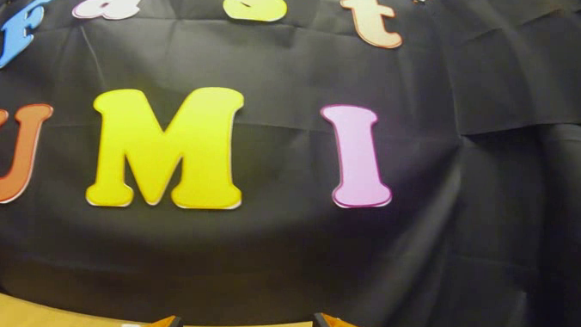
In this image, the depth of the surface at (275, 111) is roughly 68.8 centimetres.
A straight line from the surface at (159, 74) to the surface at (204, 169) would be 31.4 centimetres long.
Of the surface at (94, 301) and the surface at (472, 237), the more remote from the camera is the surface at (472, 237).
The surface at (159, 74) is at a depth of 61.9 centimetres.
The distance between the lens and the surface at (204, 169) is 59.9 centimetres.
